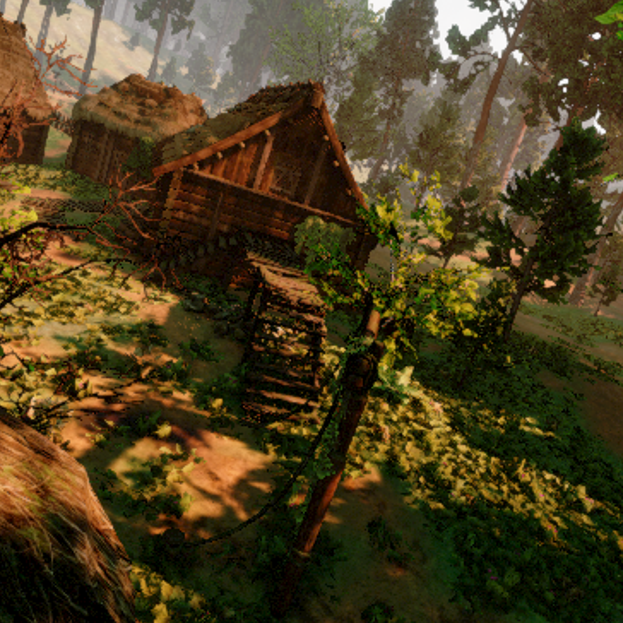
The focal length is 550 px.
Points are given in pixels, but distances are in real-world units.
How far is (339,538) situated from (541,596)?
11.3 feet

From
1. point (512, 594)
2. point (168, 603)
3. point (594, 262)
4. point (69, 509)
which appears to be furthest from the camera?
point (594, 262)

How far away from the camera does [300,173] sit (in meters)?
21.1

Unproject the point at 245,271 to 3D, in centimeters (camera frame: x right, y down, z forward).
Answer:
(-251, -161, 2162)

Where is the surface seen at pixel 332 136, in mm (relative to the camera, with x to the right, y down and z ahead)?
(855, -6596, 20301)

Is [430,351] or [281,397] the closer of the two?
[281,397]

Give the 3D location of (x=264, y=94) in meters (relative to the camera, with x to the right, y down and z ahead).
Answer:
(-2.17, -10.37, 26.04)

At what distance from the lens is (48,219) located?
2153 centimetres

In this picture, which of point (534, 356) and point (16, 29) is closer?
point (534, 356)

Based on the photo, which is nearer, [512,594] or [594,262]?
[512,594]

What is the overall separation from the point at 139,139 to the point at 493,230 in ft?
62.6

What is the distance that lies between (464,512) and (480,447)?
3.17 metres

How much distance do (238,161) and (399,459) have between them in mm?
13364

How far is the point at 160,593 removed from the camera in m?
7.24

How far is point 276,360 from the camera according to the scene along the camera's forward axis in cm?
1388

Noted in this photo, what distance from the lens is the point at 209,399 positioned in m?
11.8

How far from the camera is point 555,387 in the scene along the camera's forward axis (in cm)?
1830

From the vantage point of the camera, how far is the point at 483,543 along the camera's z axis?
961cm

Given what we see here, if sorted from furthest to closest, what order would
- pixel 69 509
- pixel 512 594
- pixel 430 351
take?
pixel 430 351 → pixel 512 594 → pixel 69 509

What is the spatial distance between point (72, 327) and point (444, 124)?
46.5 metres

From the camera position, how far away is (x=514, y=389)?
17321mm

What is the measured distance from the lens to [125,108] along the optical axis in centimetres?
3189

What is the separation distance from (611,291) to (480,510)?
1173 inches
